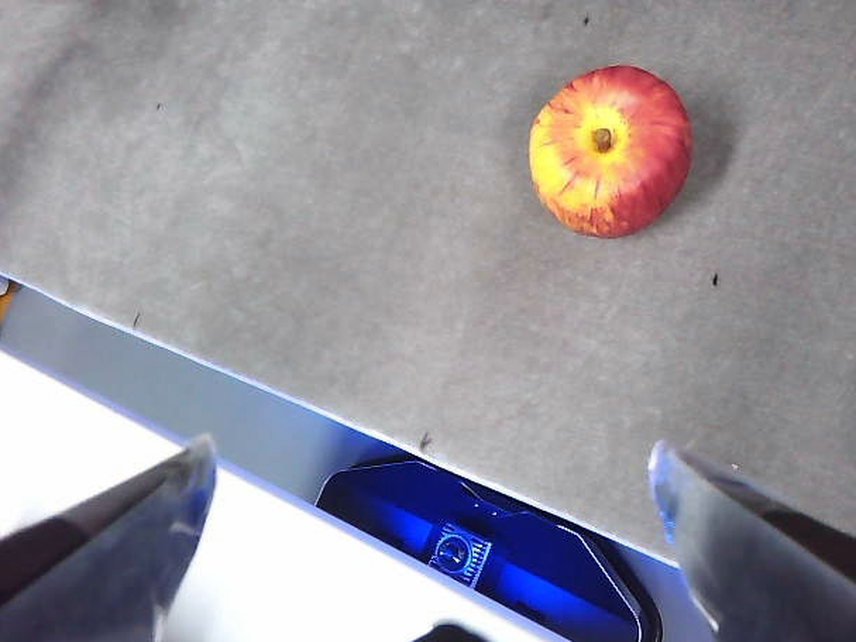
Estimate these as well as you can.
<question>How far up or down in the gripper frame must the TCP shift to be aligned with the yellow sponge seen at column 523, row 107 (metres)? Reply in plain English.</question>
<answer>No yellow sponge in view, so I can't say.</answer>
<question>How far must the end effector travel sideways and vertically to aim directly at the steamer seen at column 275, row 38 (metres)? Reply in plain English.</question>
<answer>I can't spot any steamer.</answer>
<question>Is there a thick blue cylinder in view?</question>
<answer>no</answer>
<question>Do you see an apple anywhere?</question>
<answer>yes</answer>
